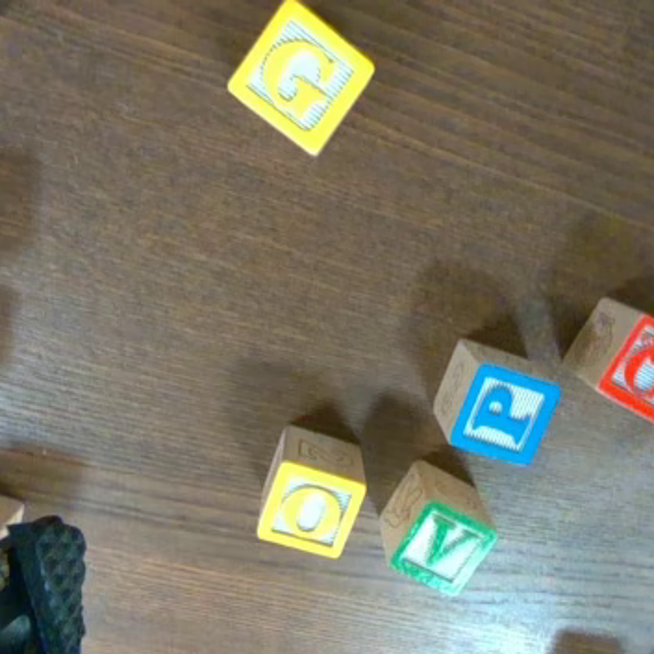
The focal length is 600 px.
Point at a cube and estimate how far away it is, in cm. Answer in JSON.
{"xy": [301, 76], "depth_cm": 16.8}
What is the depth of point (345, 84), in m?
0.17
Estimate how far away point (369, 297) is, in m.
0.22
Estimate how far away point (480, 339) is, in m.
0.23
